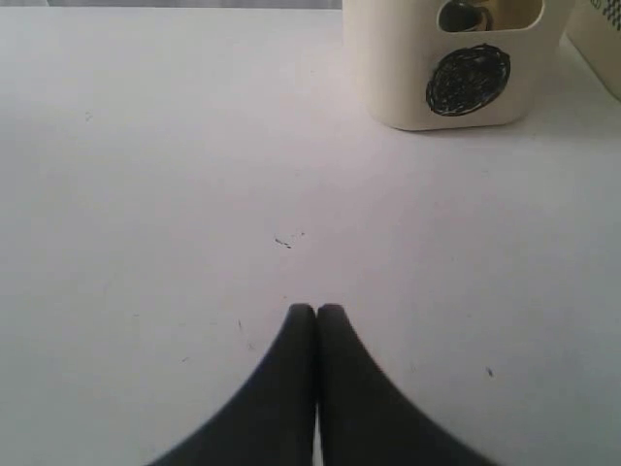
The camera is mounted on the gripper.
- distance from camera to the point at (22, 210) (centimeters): 36.1
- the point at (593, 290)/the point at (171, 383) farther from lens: point at (593, 290)
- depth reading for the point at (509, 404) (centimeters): 24.7
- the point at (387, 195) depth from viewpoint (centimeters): 37.2
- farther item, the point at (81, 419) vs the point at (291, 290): point at (291, 290)
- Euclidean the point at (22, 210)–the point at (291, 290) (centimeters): 21.8
